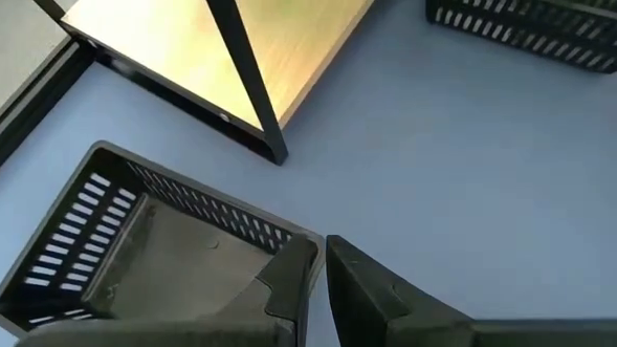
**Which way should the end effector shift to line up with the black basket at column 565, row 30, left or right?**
right

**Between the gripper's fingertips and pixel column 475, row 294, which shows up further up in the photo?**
the gripper's fingertips

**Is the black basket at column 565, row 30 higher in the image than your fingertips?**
yes

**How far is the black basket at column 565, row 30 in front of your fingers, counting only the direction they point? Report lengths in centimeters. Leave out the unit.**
13.7

